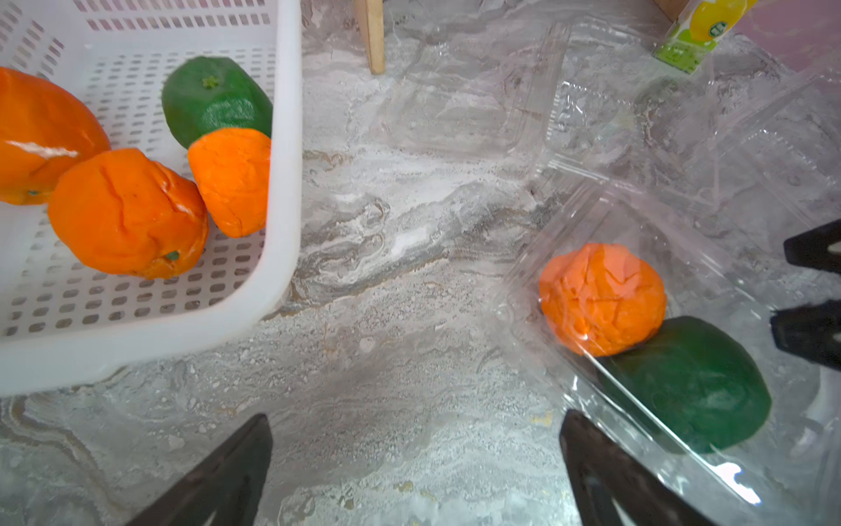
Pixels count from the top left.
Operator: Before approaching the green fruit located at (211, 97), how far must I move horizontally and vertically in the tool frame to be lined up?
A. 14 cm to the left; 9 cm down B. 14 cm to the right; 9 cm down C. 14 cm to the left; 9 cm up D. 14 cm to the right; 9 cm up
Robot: C
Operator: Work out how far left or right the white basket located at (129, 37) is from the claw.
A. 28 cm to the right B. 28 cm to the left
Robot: B
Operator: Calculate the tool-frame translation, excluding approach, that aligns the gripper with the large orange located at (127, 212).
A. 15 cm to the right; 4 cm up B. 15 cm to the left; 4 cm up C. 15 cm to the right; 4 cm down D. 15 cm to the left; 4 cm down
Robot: B
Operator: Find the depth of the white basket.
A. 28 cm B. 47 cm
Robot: A
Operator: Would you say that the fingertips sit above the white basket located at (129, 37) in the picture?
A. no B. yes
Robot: A
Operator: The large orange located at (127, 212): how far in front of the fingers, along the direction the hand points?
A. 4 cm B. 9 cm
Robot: B
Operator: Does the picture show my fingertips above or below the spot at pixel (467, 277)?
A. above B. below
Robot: B
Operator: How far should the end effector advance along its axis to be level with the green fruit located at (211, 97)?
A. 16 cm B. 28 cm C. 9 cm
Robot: A
